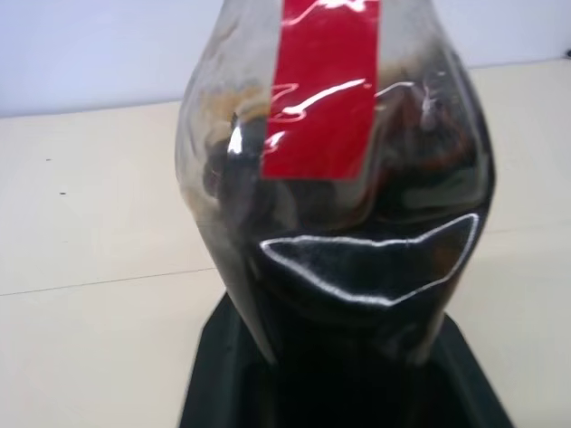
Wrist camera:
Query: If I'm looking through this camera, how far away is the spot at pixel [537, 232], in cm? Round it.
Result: 21 cm or so.
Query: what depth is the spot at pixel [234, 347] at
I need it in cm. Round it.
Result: That's 6 cm.
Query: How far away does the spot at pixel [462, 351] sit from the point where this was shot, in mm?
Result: Estimated at 68 mm.
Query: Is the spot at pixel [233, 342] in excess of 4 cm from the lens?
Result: yes
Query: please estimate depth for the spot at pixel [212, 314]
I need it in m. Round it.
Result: Estimated at 0.07 m.
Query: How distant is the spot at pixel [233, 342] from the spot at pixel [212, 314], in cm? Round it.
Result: Estimated: 1 cm.
